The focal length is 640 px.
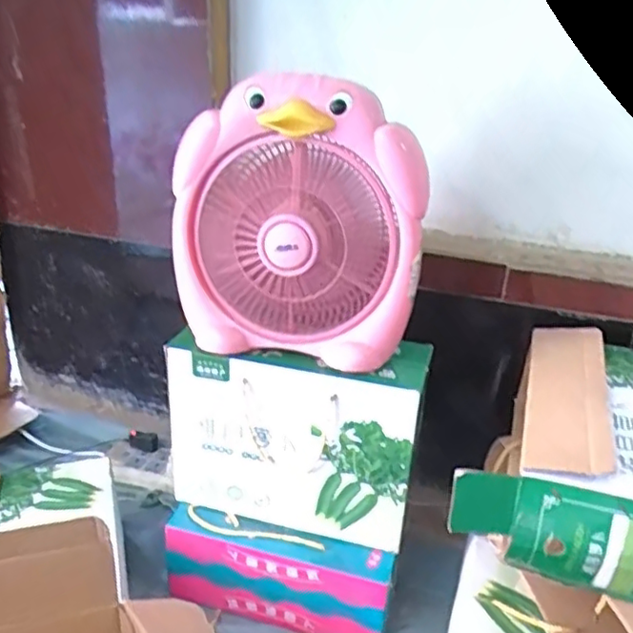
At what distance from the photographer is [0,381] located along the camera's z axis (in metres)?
1.390

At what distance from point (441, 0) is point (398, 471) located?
0.718 metres

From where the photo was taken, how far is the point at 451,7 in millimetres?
996

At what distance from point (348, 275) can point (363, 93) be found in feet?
0.821

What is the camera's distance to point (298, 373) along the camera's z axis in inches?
33.57

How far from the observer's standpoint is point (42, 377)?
4.744ft

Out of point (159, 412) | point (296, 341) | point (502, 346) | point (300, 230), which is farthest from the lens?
point (159, 412)

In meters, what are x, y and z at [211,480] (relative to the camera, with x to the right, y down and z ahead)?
(-0.161, 0.251, 0.975)

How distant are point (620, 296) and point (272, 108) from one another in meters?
0.630

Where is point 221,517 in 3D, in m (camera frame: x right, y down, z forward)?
(-0.145, 0.307, 0.976)

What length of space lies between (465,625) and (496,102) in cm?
79.7

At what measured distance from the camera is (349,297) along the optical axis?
0.943 meters

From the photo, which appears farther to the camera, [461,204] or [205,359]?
[461,204]

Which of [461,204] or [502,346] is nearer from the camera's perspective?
[461,204]

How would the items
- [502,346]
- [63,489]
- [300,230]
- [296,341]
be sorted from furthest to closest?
[502,346] > [63,489] > [296,341] > [300,230]

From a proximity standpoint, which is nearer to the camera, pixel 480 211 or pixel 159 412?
pixel 480 211

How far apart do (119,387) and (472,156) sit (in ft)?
2.872

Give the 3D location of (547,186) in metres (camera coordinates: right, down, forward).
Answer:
(0.387, -0.218, 1.069)

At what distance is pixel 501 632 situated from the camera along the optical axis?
82.6 cm

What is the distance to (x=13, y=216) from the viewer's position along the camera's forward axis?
1.318 meters

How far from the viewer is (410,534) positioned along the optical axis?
1154 mm

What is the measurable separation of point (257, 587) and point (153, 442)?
443mm

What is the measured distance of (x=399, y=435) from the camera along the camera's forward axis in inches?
33.24
